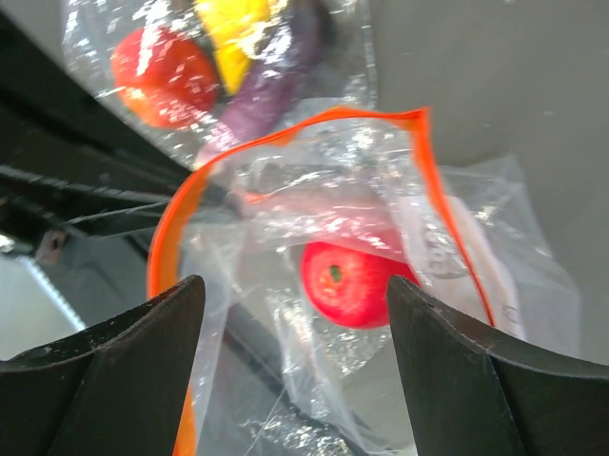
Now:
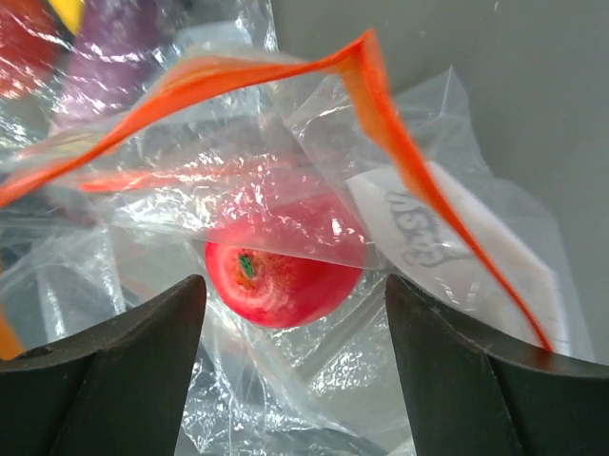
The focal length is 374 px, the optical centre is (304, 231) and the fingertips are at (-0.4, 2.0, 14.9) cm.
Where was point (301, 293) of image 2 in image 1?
[371, 299]
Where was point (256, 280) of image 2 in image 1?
[339, 285]
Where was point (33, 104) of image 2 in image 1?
[192, 137]
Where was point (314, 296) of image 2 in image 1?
[380, 304]
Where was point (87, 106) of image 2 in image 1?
[228, 143]
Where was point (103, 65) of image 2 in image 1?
[247, 117]
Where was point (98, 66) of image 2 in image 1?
[244, 118]
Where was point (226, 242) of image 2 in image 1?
[322, 253]
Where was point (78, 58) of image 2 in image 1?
[231, 111]
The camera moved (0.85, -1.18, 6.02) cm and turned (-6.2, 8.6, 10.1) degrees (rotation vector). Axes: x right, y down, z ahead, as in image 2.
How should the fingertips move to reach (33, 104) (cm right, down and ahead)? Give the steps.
Match in image 1: (192, 137)
Lens distortion: small
Corrected for the turn = (192, 137) rotated by (6.2, -8.6, -10.1) degrees = (102, 114)
Parallax in x = 102 - 33 = 69 px
Pixels from centre = 102 - 304 = -202 px
Depth = (focal length * move right - pixels from centre * move ahead) / parallax = (374 * 0.85 - (-202) * 6.02) / 69 = (317.9 - (-1216.04)) / 69 = 1533.94 / 69 = 22.2 cm
Right of the camera: about -16.3 cm
Down from the camera: about -7.7 cm
Offset = (right, down, depth) - fingertips = (-16.3, -7.7, 22.2) - (-0.4, 2.0, 14.9) = (-15.9, -9.7, 7.3) cm
Would closing now pinch that exact spot? no
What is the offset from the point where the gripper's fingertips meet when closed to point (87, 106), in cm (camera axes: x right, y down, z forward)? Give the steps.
Match in image 1: (228, 143)
Lens distortion: small
Corrected for the turn = (228, 143) rotated by (6.2, -8.6, -10.1) degrees = (145, 115)
Parallax in x = 145 - 87 = 58 px
Pixels from centre = 145 - 304 = -159 px
Depth = (focal length * move right - pixels from centre * move ahead) / parallax = (374 * 0.85 - (-159) * 6.02) / 58 = (317.9 - (-957.18)) / 58 = 1275.08 / 58 = 22.0 cm
Right of the camera: about -12.9 cm
Down from the camera: about -7.5 cm
Offset = (right, down, depth) - fingertips = (-12.9, -7.5, 22.0) - (-0.4, 2.0, 14.9) = (-12.5, -9.5, 7.1) cm
Would closing now pinch that exact spot? no
